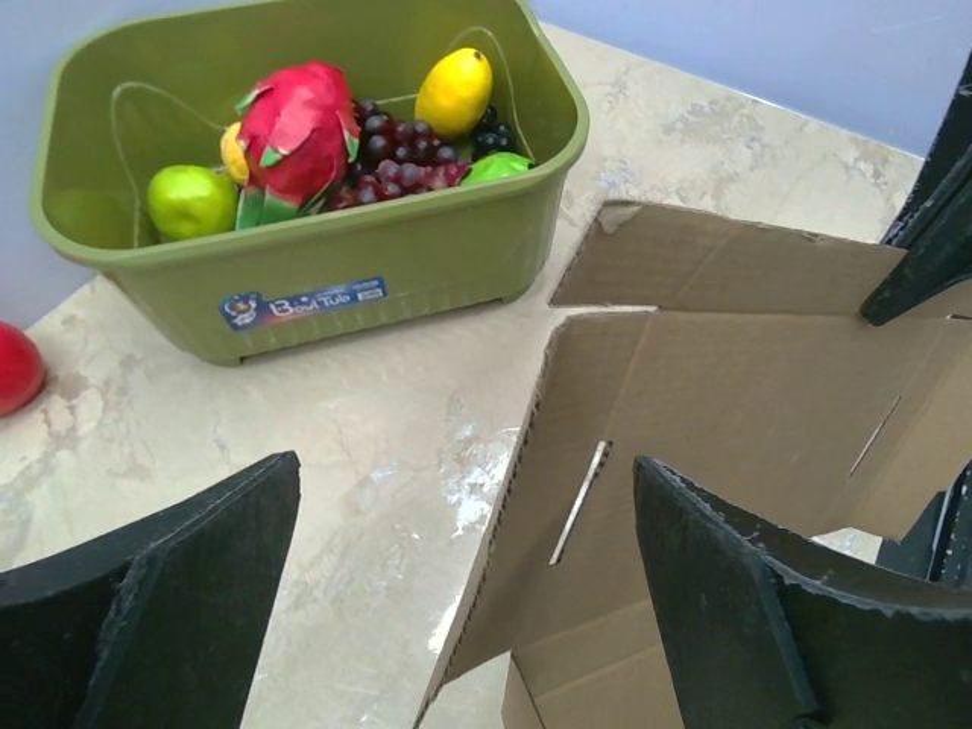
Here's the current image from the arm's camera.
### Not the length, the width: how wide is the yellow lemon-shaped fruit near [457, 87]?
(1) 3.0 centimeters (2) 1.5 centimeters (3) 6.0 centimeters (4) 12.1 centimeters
(3)

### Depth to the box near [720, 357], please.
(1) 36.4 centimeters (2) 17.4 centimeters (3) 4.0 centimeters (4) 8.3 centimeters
(2)

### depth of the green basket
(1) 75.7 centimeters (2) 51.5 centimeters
(2)

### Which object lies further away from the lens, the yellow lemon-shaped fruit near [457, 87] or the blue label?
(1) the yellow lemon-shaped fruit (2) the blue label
(1)

